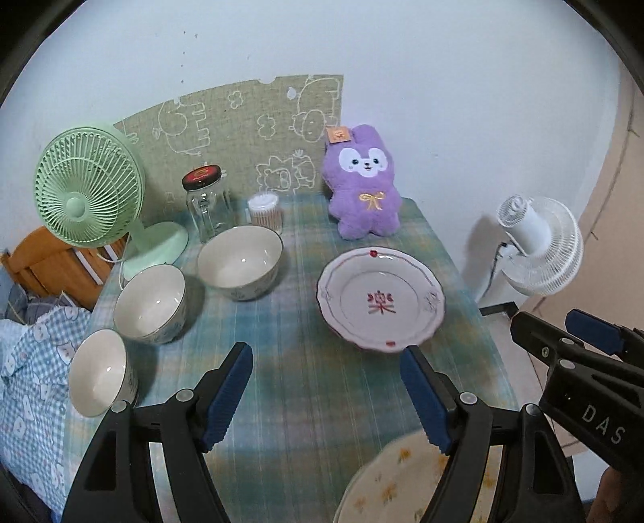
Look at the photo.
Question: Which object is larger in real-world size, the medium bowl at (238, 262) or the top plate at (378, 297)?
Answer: The top plate.

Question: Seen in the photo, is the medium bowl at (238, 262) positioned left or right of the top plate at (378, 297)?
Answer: Left.

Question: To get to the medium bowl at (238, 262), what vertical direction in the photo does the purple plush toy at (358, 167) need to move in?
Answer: Down.

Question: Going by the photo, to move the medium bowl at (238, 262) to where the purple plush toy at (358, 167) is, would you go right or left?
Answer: Right.

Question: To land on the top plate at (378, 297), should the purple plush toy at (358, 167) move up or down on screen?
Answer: Down.

